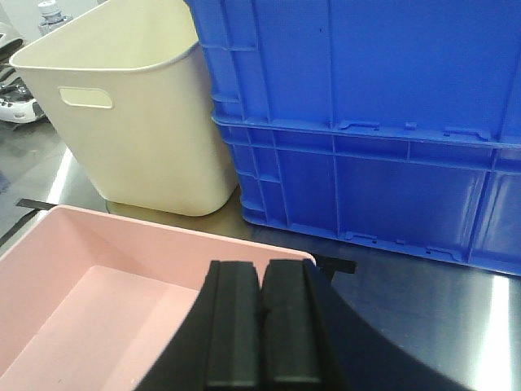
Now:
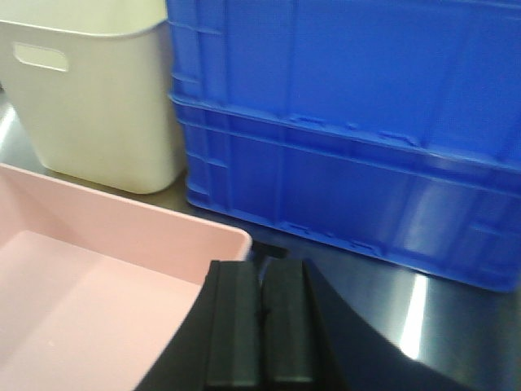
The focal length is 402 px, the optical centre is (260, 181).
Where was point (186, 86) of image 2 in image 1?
[227, 107]
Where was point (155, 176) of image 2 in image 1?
[208, 197]
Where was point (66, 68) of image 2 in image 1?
[110, 105]
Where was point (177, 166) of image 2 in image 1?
[230, 185]
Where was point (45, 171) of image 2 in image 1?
[105, 203]
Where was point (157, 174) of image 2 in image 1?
[211, 195]
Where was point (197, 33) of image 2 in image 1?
[231, 53]
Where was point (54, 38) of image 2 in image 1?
[94, 79]
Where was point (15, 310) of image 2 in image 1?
[92, 348]
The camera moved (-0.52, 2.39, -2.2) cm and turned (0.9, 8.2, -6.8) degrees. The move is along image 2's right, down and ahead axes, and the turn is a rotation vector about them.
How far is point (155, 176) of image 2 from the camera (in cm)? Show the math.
Same point in image 1: (208, 197)
Lens distortion: small
With the camera's turn undone = (208, 197) rotated by (-0.9, -8.2, 6.8) degrees = (146, 194)
Parallax in y = 194 − 176 = 18 px
Pixels from centre = 194 − 181 = 13 px
Depth = (focal length × move down − pixels from centre × move ahead) / parallax = (402 × 2.39 − 13 × (-2.2)) / 18 = (960.78 − (-28.6)) / 18 = 989.38 / 18 = 55.0 cm
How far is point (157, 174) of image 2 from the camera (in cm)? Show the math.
Same point in image 1: (211, 195)
Lens distortion: small
With the camera's turn undone = (211, 195) rotated by (-0.9, -8.2, 6.8) degrees = (149, 192)
Parallax in y = 192 − 174 = 18 px
Pixels from centre = 192 − 181 = 11 px
Depth = (focal length × move down − pixels from centre × move ahead) / parallax = (402 × 2.39 − 11 × (-2.2)) / 18 = (960.78 − (-24.2)) / 18 = 984.98 / 18 = 54.7 cm
